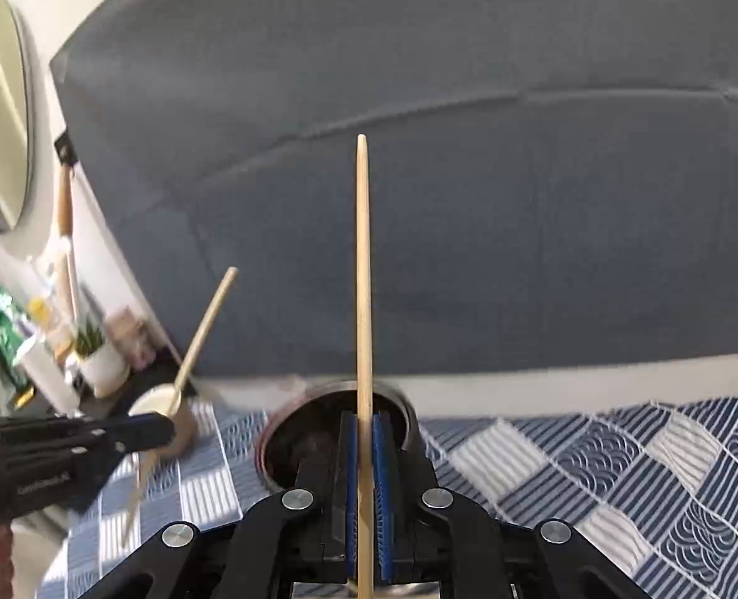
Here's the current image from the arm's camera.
Input: Can you measure the surface at (326, 131) to the metal cup @ (286, 445), in metres?
Output: 0.279 m
Input: Which is closer to where the photo was taken from, the metal cup @ (286, 445) or the surface at (532, 284)?
Output: The metal cup @ (286, 445)
Input: Order the surface at (61, 222) and the surface at (81, 390) by distance to the camera: which is closest?
Output: The surface at (61, 222)
Input: Which of the surface at (305, 363) and the surface at (227, 465) is at the front, depth-wise?
Output: The surface at (227, 465)
Input: Need depth of the surface at (326, 131) from the camera. [metres]
Output: 0.345 m
Input: What's the range from the camera to the surface at (637, 336), in metres?
Output: 0.360 m
